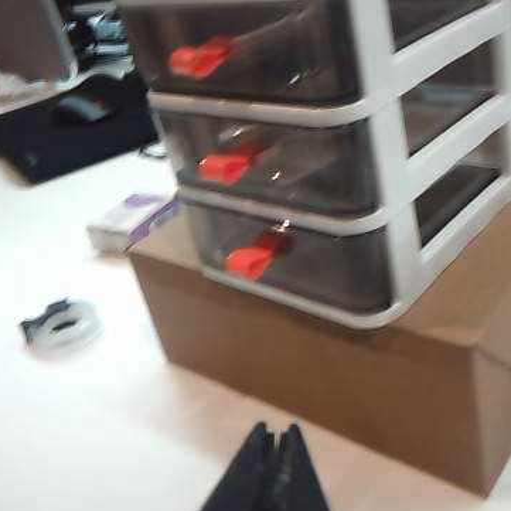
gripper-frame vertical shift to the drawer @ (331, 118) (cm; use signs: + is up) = -2.2
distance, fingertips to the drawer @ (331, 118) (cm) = 17.1
